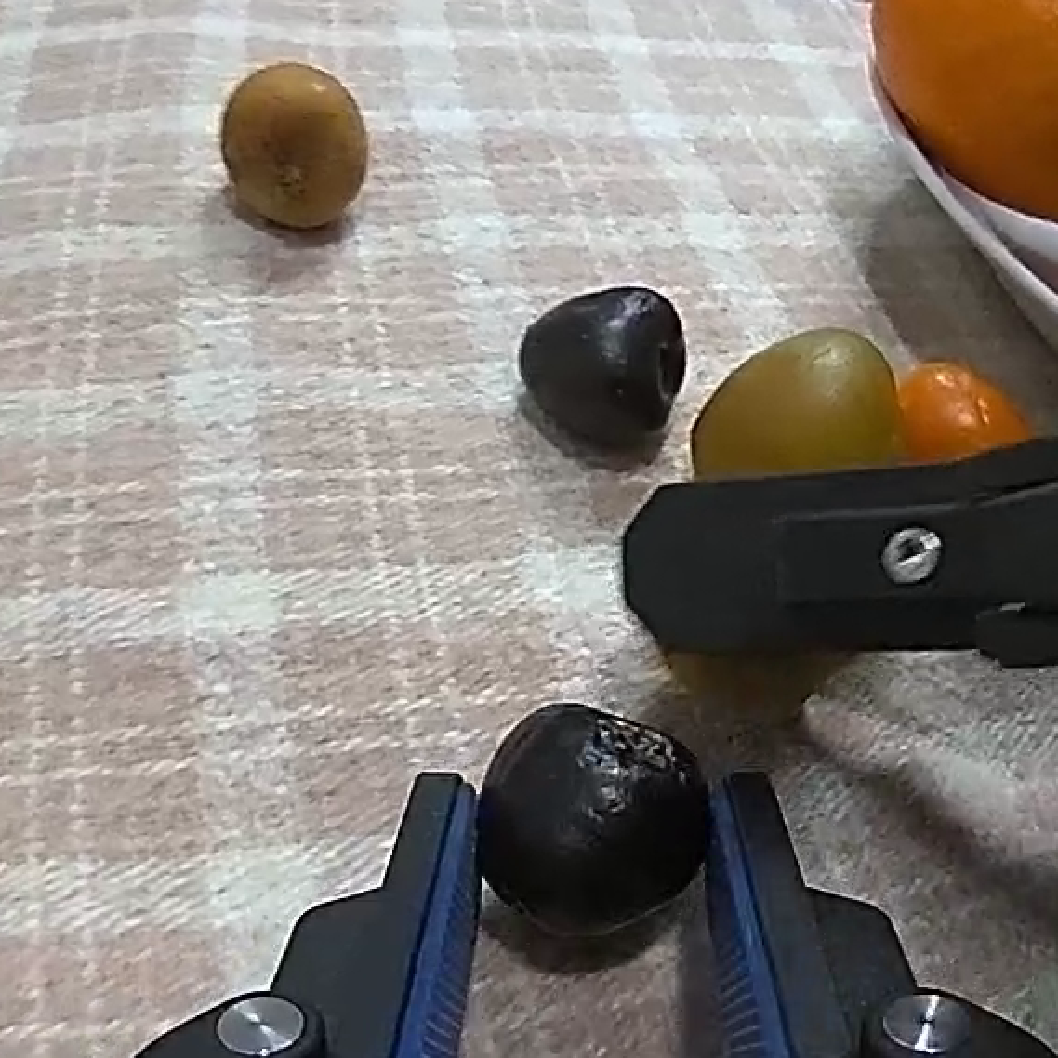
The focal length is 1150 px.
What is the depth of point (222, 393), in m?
0.170
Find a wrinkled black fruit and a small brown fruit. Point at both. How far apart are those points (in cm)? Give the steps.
Wrinkled black fruit: pixel (590, 802), depth: about 11.7 cm
Small brown fruit: pixel (290, 121), depth: about 18.3 cm
Gap in the image plane: about 11.0 cm
Depth gap = 18.3 - 11.7 = 6.6 cm
Total distance = sqrt(gap in the image plane^2 + depth gap^2) = sqrt(11.0^2 + 6.6^2) = 12.8 cm
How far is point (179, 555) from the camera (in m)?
0.151
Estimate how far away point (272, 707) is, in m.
0.140
